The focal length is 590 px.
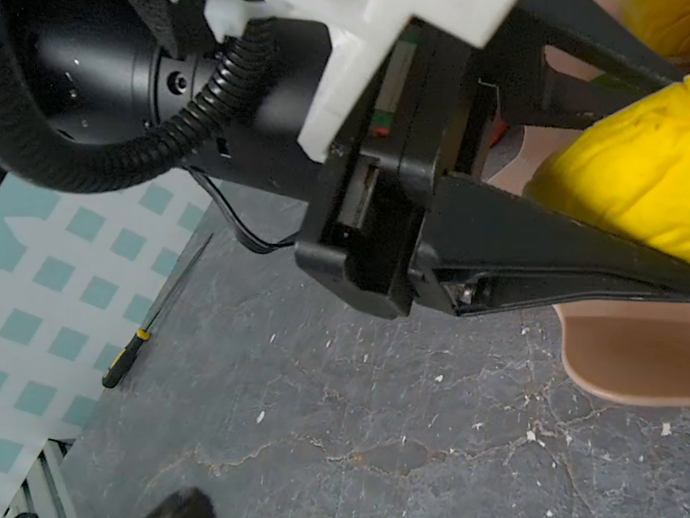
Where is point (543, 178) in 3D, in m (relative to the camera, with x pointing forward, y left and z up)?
(0.164, -0.058, 0.022)

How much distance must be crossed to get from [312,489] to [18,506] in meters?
0.52

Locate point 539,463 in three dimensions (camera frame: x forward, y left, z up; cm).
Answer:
(25.4, -8.5, -8.2)

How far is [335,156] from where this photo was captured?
0.16 meters

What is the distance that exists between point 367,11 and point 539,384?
21.0 centimetres

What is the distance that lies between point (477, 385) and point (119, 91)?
0.656 feet

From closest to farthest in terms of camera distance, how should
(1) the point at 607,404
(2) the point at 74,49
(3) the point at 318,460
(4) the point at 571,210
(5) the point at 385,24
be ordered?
1. (5) the point at 385,24
2. (4) the point at 571,210
3. (2) the point at 74,49
4. (1) the point at 607,404
5. (3) the point at 318,460

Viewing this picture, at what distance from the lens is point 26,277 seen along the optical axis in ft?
2.55

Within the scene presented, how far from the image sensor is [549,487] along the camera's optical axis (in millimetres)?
246

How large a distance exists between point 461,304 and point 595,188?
59 millimetres

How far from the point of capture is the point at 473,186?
5.73 inches

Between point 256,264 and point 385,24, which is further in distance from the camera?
point 256,264

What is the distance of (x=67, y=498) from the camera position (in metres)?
0.67

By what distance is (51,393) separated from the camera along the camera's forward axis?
80.4 cm

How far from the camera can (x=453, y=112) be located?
5.91 inches

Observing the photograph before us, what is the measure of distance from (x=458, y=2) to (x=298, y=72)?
83 mm

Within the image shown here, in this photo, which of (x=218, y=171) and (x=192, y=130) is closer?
(x=192, y=130)

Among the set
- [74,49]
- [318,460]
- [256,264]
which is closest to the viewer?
[74,49]

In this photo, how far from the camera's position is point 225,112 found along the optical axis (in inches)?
6.63

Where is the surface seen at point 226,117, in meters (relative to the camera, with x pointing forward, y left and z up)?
(0.170, 0.029, 0.036)

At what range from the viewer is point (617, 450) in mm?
226

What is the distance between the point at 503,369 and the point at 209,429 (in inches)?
11.26
